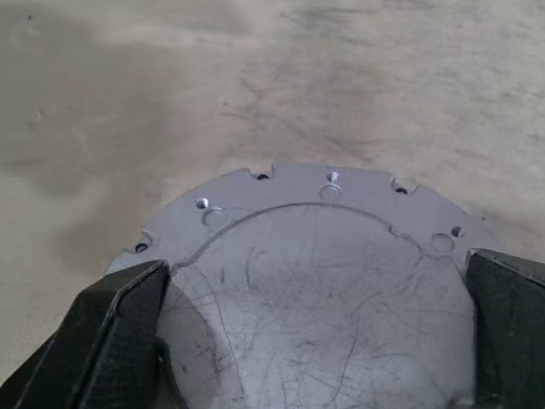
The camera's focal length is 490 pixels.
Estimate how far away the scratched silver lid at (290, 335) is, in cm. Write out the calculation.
Actual size ≈ 7.2 cm
Edges: (176, 391), (491, 237)
Size in the image = √((491 − 176)² + (391 − 237)²) = 351 px
Distance = focal length × actual size ÷ size in the image = 490 × 7.2 ÷ 351 = 10.1 cm
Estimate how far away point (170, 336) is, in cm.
9.3
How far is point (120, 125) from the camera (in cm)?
17.4
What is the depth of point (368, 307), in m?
0.093
